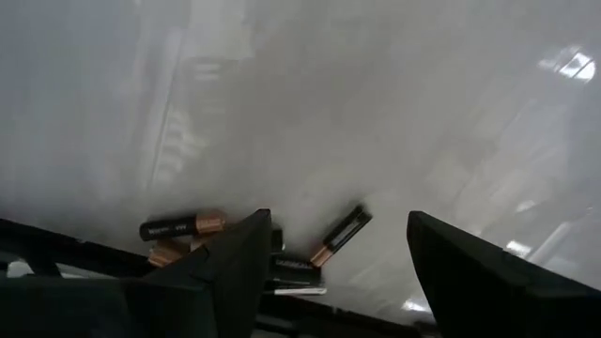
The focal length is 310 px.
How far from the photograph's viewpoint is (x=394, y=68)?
0.137 metres

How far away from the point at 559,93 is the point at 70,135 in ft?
0.771

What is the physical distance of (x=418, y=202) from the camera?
0.559 ft

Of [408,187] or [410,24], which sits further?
[408,187]

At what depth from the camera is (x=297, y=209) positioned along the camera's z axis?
16.6cm

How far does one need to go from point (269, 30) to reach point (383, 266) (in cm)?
14.9

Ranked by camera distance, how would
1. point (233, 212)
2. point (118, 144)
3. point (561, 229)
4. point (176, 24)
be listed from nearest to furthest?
point (176, 24) → point (118, 144) → point (233, 212) → point (561, 229)

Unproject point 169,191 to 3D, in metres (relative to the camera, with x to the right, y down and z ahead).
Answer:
(-0.069, 0.010, 0.156)

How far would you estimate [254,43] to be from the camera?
12.8 centimetres

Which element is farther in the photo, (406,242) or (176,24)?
(406,242)

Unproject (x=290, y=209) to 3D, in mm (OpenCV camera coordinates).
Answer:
(-7, 21, 166)

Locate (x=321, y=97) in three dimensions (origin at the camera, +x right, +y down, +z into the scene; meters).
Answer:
(0.009, -0.035, 0.140)

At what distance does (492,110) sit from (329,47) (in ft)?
0.287

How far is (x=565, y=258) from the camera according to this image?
0.200 metres

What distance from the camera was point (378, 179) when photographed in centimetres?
16.2

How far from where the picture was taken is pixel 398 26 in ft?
0.423

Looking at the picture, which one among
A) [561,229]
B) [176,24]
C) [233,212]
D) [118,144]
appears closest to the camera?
[176,24]

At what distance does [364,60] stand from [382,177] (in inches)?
2.40

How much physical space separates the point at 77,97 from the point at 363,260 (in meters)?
0.171

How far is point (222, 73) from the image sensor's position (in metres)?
0.132

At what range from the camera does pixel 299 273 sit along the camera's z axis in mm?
172

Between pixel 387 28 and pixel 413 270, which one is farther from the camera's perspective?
pixel 413 270

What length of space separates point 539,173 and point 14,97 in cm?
26.2
